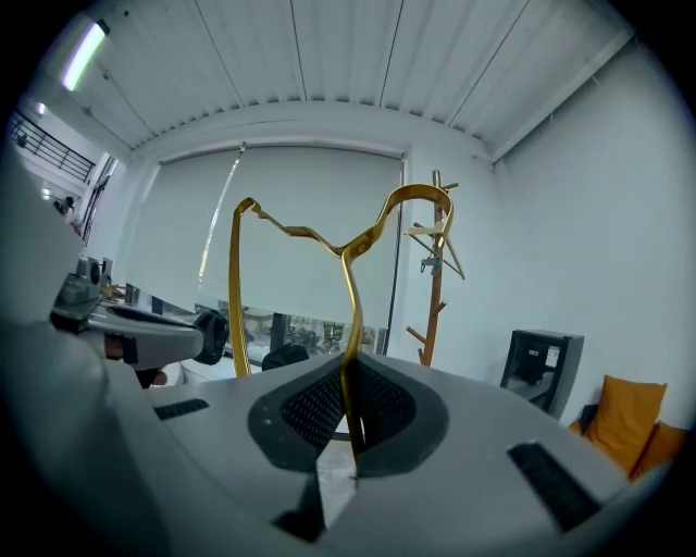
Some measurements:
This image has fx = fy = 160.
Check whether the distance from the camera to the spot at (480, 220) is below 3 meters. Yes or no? yes
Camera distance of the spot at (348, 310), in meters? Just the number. 1.265
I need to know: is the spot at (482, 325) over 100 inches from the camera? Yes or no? no
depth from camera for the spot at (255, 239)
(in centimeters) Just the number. 128.4
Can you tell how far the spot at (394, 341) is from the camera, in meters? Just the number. 1.160
